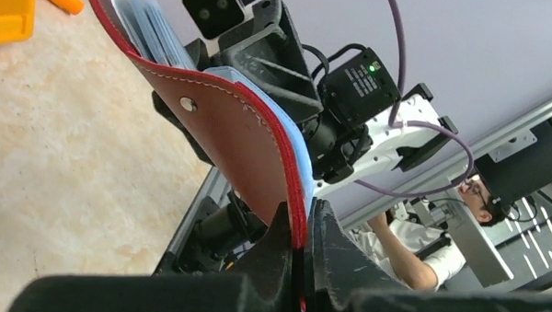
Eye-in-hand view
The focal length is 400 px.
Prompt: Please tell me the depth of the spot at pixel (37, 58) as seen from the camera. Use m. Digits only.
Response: 0.509

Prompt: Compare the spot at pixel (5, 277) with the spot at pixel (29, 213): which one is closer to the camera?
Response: spot at pixel (5, 277)

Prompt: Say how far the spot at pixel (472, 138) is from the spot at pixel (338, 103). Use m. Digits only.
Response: 0.623

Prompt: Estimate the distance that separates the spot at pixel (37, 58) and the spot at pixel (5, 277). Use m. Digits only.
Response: 0.295

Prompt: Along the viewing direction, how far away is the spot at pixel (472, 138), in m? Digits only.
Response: 0.842

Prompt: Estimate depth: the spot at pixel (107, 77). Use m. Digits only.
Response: 0.631

